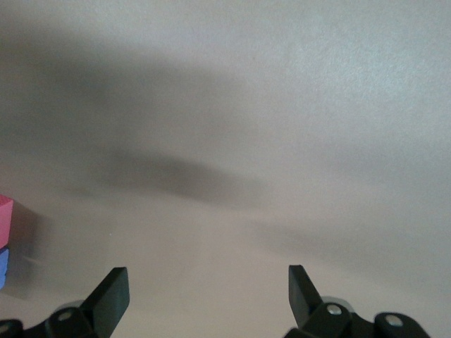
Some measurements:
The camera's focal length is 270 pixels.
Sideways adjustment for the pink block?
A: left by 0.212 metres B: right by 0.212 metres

A: left by 0.212 metres

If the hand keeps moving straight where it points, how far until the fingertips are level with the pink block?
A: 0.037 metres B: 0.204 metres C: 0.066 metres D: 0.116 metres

D: 0.116 metres

